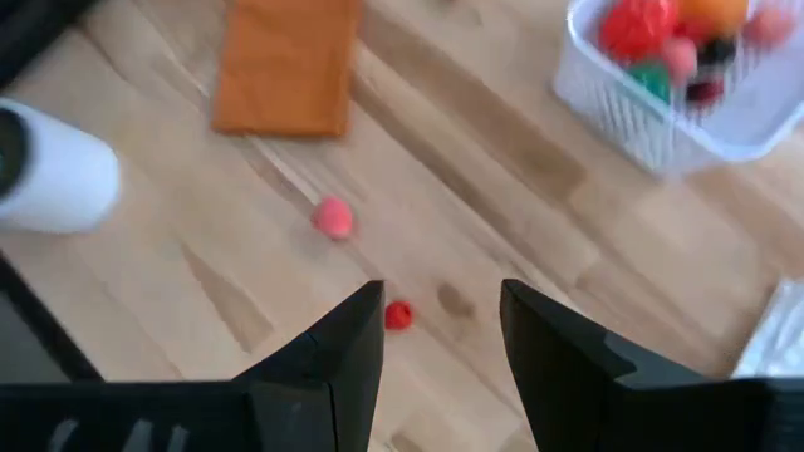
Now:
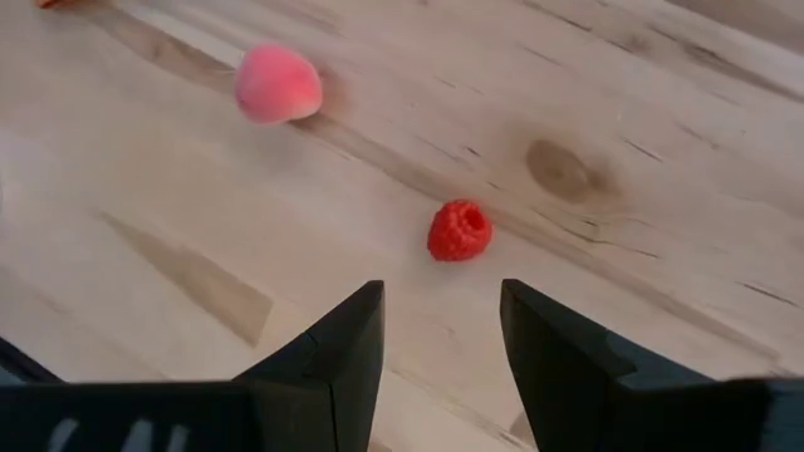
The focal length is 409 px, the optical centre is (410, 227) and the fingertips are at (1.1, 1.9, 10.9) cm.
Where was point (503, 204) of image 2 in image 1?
[421, 309]
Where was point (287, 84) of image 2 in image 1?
[338, 218]
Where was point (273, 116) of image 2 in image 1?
[327, 230]
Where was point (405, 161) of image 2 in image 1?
[379, 273]
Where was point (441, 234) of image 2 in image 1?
[390, 313]
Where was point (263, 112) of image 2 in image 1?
[323, 227]
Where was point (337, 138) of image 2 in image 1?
[349, 251]
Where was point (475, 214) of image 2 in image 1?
[408, 309]
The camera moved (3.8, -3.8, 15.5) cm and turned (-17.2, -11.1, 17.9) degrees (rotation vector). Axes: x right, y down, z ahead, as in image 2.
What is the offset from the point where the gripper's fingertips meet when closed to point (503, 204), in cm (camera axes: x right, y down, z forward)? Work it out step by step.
In image 1: (421, 309)
Lens distortion: small
Corrected for the turn = (421, 309) rotated by (17.2, 11.1, -17.9) degrees = (506, 167)
Disparity in y = 167 - 204 = -37 px
Pixels from centre = 167 - 227 = -60 px
Depth = (focal length · move down - pixels from centre · move ahead) / disparity = (409 · (-3.8) - (-60) · 15.5) / (-37) = (-1554.2 - (-930)) / (-37) = -624.2 / (-37) = 16.9 cm
Right of the camera = (x - centre x) · depth / focal length = (503 - 410) · 16.9 / 409 = 3.8 cm
Down from the camera = (y - centre y) · depth / focal length = (204 - 227) · 16.9 / 409 = -1.0 cm
From the fingertips = (right, down, depth) - fingertips = (3.8, -1.0, 16.9) - (1.1, 1.9, 10.9) = (2.7, -2.9, 6.0) cm
Is that point where the fingertips would close? no
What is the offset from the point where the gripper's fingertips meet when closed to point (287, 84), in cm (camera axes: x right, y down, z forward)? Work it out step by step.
In image 1: (338, 218)
Lens distortion: small
Corrected for the turn = (338, 218) rotated by (17.2, 11.1, -17.9) degrees = (397, 105)
Disparity in x = 397 - 287 = 110 px
Pixels from centre = 397 - 410 = -13 px
Depth = (focal length · move right - pixels from centre · move ahead) / disparity = (409 · 3.8 - (-13) · 15.5) / 110 = (1554.2 - (-201.5)) / 110 = 1755.7 / 110 = 16.0 cm
Right of the camera = (x - centre x) · depth / focal length = (287 - 410) · 16.0 / 409 = -4.8 cm
Down from the camera = (y - centre y) · depth / focal length = (84 - 227) · 16.0 / 409 = -5.6 cm
From the fingertips = (right, down, depth) - fingertips = (-4.8, -5.6, 16.0) - (1.1, 1.9, 10.9) = (-5.9, -7.5, 5.1) cm
Is that point where the fingertips would close? no
